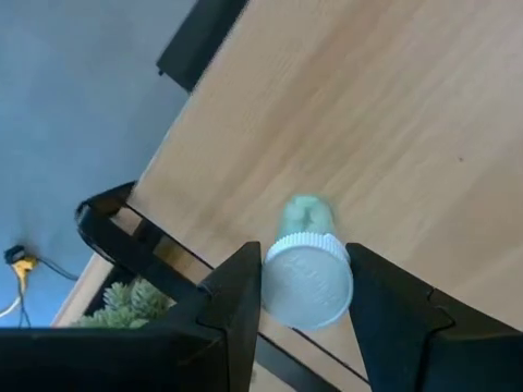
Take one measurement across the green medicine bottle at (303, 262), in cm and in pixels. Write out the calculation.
Physical size ≈ 2.2 cm
Endpoints: (264, 262), (349, 262)
Size in pixels = 349 - 264 = 85 px
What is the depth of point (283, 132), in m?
0.152
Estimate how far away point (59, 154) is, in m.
1.082
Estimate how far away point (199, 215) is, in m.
0.166
